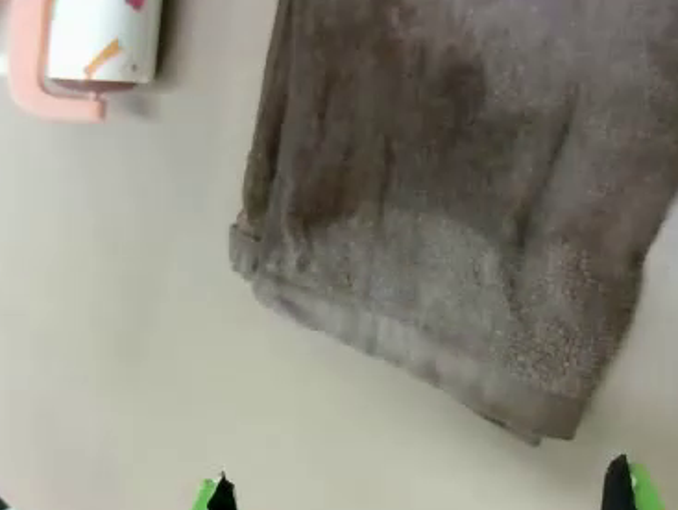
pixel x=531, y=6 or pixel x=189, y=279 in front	Pixel x=531, y=6
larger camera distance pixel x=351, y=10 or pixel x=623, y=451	Pixel x=351, y=10
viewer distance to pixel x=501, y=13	20.8 centimeters
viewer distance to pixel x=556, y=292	20.2 centimeters
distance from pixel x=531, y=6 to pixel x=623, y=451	14.8 centimeters
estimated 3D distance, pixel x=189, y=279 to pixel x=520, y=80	18.2 centimeters
